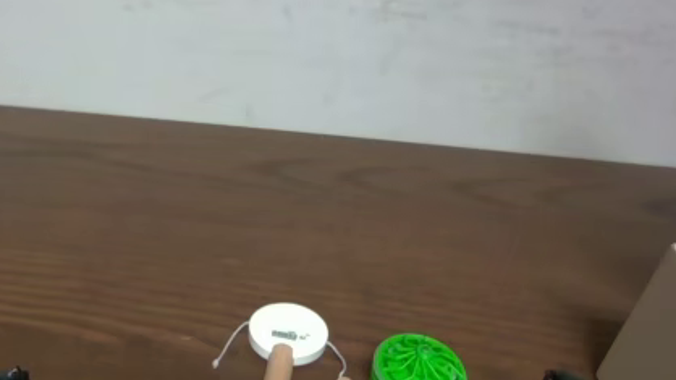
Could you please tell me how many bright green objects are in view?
There is one bright green object.
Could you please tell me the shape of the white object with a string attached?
Round, like a disc
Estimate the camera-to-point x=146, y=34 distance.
555 millimeters
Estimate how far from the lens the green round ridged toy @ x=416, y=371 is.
293 millimeters
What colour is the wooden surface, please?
Dark brown
